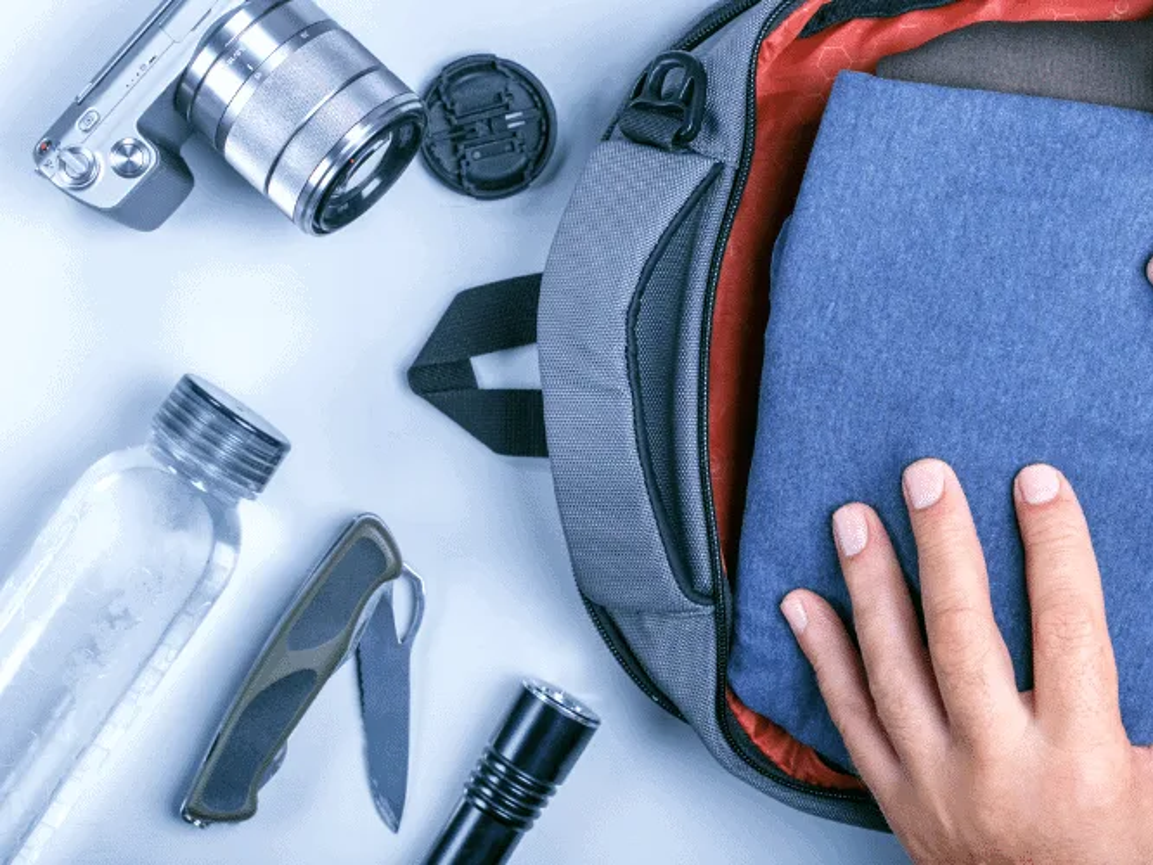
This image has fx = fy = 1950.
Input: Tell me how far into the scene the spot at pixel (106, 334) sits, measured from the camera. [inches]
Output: 27.6 in
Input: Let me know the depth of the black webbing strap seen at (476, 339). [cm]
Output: 71.3 cm
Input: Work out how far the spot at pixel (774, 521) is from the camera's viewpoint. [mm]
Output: 622 mm
